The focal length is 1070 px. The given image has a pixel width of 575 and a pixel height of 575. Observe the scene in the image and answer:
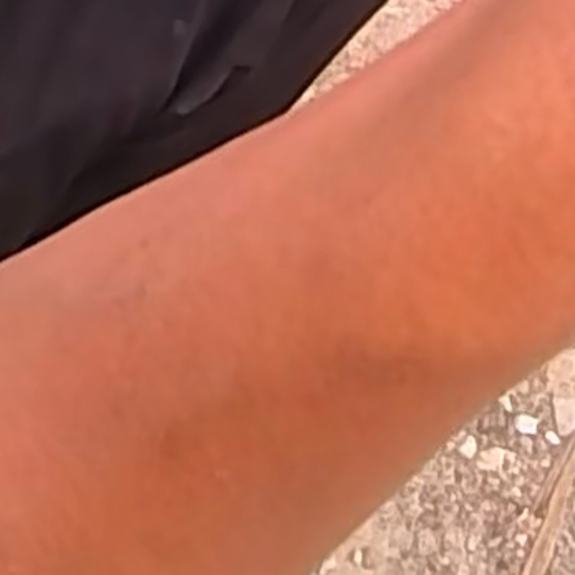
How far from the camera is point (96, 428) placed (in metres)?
0.14

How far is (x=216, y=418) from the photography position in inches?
5.08

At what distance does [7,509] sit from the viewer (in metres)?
0.14

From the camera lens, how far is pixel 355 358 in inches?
4.73

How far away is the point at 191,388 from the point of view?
0.13 meters

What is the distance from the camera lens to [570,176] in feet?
0.35

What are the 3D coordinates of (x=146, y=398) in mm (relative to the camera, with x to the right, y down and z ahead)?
(-17, 14, 134)

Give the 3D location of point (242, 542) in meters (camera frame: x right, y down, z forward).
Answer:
(-0.006, 0.035, 0.145)

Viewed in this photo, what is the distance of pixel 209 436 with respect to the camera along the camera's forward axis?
5.12 inches

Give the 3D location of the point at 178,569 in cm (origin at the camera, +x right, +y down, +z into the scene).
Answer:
(-1.4, 3.8, 14.3)

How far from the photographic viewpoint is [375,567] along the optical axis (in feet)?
1.83

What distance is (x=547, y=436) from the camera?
0.59m
